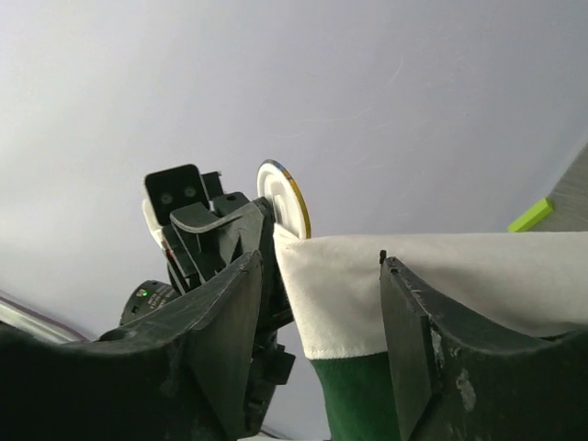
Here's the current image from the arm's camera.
The z-distance from the camera to the spot at (390, 137) is 64 centimeters.
Relative to the camera, the spot at (419, 144) sits at a depth of 64 centimeters.
The distance from the camera to the spot at (379, 401) comes out to 14 centimeters.
The picture puts the spot at (494, 162) at a depth of 64 centimeters.
The real-world distance between the spot at (379, 401) and the spot at (390, 137) is approximately 55 centimeters.
